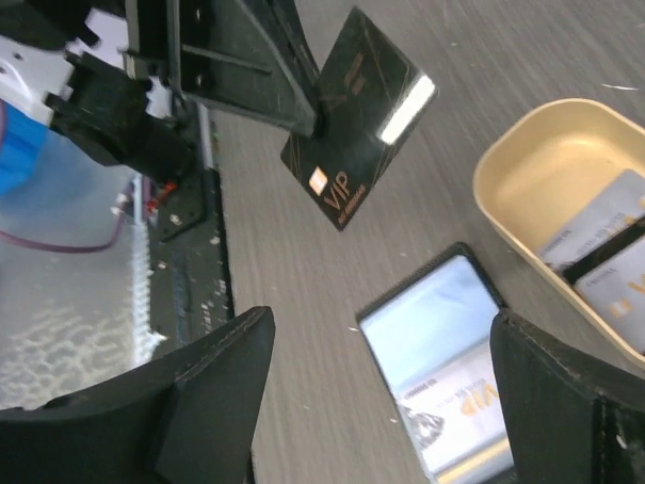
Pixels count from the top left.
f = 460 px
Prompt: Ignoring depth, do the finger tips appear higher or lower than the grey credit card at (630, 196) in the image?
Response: Lower

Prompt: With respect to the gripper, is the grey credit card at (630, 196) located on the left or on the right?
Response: Right

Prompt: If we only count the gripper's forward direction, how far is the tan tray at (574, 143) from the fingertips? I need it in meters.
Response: 0.198 meters

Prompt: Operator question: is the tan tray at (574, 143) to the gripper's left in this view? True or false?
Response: False

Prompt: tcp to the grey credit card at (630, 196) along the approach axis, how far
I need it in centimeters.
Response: 14.3 centimeters

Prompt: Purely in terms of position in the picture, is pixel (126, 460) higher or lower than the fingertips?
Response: Lower

